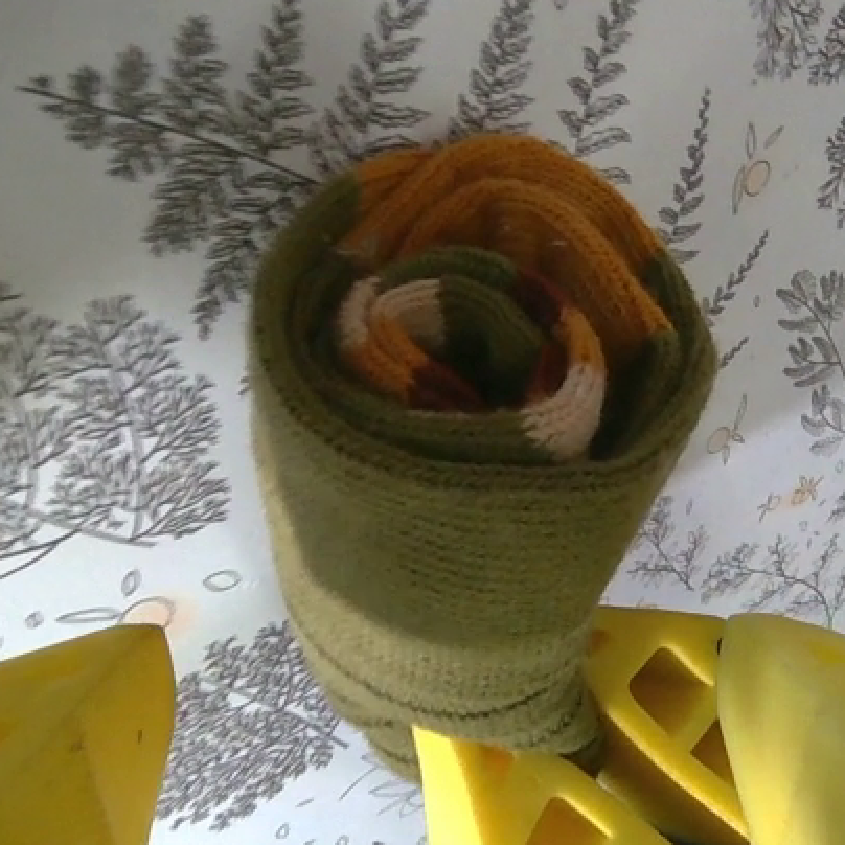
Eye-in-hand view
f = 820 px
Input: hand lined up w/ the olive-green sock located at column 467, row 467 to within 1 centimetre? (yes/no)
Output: no
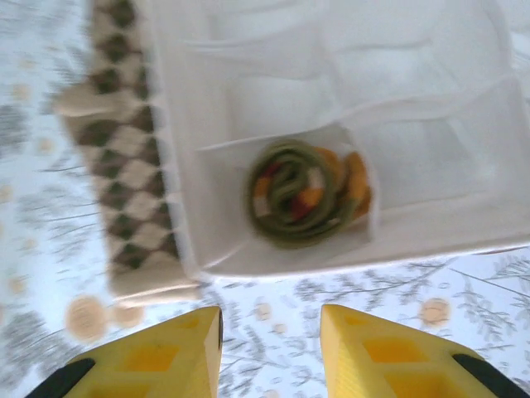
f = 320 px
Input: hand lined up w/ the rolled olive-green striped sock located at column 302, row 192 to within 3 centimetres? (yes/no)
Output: yes
